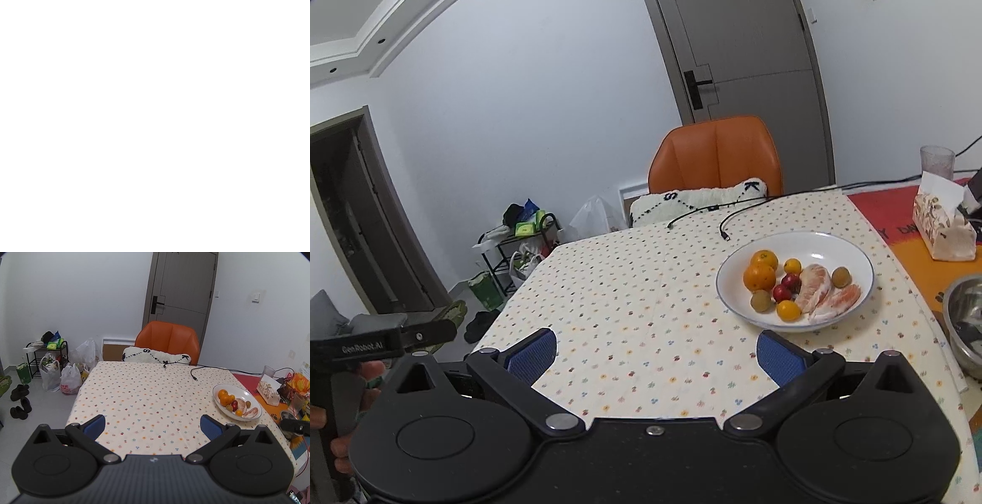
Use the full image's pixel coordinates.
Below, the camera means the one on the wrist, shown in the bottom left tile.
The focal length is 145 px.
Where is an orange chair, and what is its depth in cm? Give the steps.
Location: (168, 339)
Edges: (141, 330), (200, 348)
Apparent span = sqrt((200 - 141)**2 + (348 - 330)**2) = 62 px
Real span ~ 45.3 cm
Distance from the camera = focal length * real span / apparent span = 145 * 45.3 / 62 = 105.9 cm
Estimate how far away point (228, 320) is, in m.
1.368
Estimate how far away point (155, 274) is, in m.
1.416
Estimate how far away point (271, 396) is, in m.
0.500
